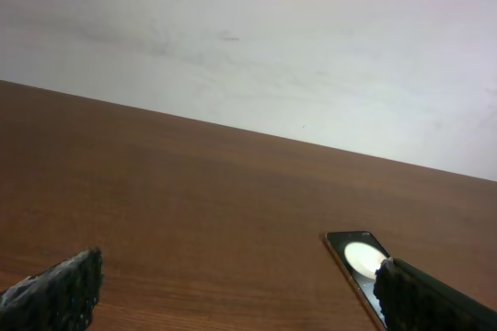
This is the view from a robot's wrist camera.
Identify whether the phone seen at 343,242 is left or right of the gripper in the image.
Confirmed: right.

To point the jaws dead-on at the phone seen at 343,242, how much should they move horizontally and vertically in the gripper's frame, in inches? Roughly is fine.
Shift 5 inches right and 7 inches down.

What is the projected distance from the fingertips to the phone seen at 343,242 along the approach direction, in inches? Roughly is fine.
Estimated 9 inches.

